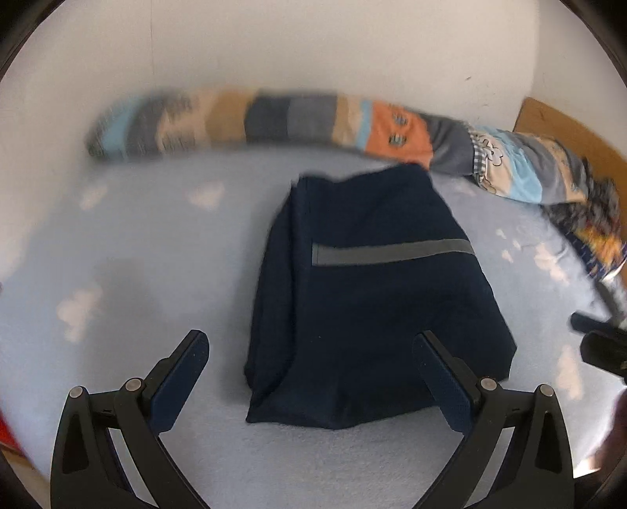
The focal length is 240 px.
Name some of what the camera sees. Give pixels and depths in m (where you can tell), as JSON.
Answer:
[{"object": "long patchwork bolster", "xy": [314, 118], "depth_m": 0.513}, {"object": "dark patterned cloth", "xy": [596, 227]}, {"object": "light blue bed sheet", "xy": [137, 255], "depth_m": 0.298}, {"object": "dark navy garment", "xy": [372, 305], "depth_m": 0.210}]

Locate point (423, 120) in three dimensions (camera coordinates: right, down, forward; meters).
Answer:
(0.317, -0.404, 0.546)

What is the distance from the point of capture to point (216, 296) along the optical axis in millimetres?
262

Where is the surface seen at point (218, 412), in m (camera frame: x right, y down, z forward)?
(-0.084, 0.135, 0.174)

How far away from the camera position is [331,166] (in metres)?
0.509

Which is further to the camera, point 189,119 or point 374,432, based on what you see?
point 189,119

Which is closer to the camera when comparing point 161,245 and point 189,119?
point 161,245

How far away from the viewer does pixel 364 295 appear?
0.712 feet

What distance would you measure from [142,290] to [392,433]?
12.87 inches

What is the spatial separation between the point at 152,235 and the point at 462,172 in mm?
711

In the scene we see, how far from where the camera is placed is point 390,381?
6.61 inches

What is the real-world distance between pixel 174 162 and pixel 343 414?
2.120 feet

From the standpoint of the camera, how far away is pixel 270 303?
211mm

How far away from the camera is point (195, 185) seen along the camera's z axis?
1.429 ft

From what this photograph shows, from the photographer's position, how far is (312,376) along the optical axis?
0.580ft

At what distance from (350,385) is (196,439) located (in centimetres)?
14.7

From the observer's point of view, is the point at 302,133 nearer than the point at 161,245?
No

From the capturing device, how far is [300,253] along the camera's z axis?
24.7cm
